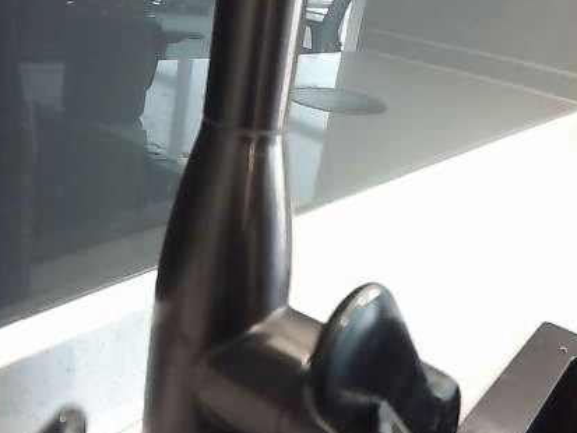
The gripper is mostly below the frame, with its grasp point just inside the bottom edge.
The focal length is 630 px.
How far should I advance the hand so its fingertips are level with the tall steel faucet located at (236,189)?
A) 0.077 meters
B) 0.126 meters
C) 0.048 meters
A)
